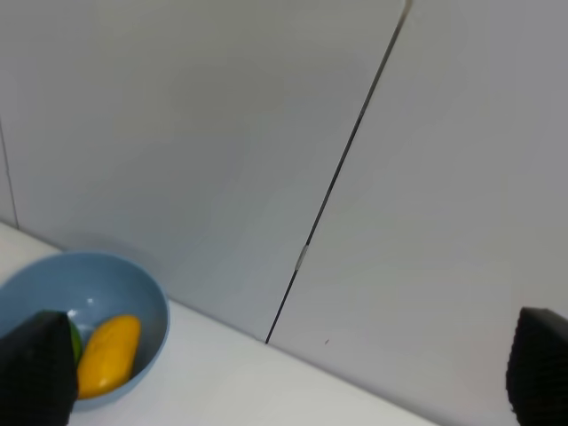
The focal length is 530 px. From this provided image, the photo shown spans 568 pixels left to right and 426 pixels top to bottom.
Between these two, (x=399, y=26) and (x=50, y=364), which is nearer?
(x=50, y=364)

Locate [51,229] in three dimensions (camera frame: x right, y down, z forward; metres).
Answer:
(-0.324, 0.018, 0.759)

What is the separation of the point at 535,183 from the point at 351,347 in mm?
338

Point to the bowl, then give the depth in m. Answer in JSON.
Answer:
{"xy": [90, 282], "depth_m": 0.691}

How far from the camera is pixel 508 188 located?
47.3 centimetres

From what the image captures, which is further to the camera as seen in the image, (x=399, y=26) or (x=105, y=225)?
(x=105, y=225)

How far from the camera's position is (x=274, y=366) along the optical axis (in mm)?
748

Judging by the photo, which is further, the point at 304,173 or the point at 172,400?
the point at 172,400

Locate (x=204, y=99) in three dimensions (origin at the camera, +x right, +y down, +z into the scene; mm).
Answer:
(-74, -112, 517)

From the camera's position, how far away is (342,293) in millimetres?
639

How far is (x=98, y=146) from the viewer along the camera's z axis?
24.23 inches

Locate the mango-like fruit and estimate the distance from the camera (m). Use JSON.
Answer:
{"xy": [109, 356], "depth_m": 0.610}

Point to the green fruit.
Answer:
[75, 339]

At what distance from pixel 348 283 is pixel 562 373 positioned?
52.2 centimetres

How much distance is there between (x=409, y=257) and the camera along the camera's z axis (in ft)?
1.850

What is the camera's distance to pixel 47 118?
0.615 meters

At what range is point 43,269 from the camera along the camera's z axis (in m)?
0.655

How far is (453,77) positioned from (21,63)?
0.441m

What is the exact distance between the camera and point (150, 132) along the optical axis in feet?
1.874

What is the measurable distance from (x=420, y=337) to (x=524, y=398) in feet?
1.809
